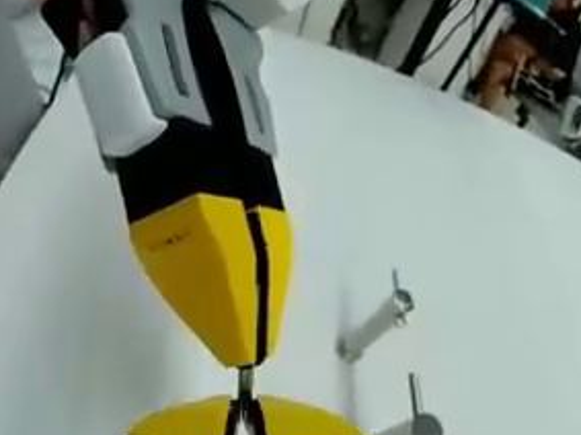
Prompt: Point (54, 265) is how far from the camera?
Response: Roughly 8.6 inches.

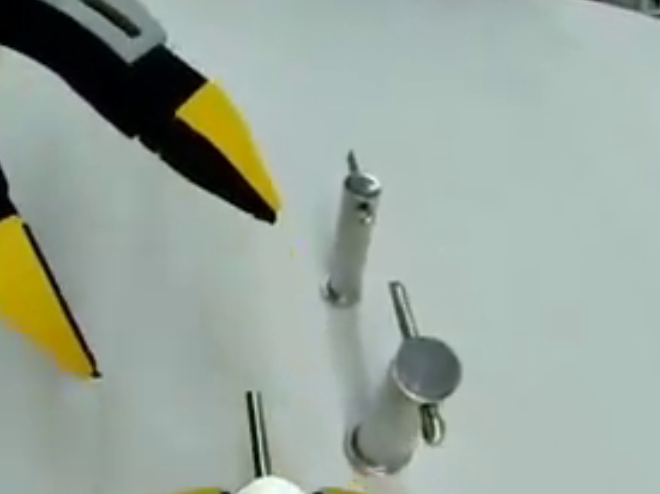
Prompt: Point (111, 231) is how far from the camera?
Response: Roughly 9.1 inches.

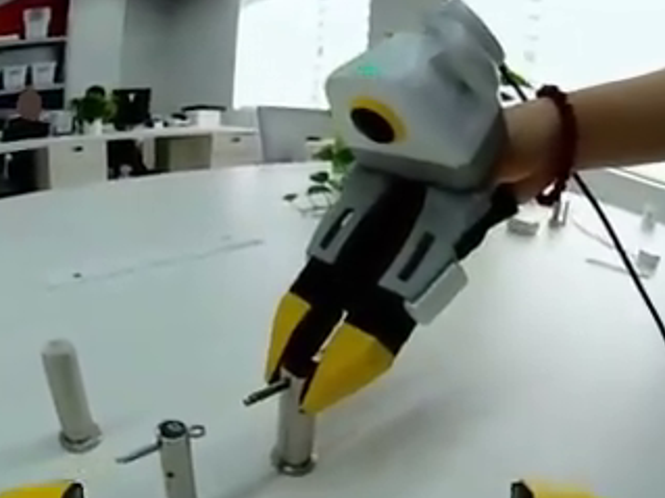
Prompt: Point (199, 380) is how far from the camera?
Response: Roughly 11.4 inches.

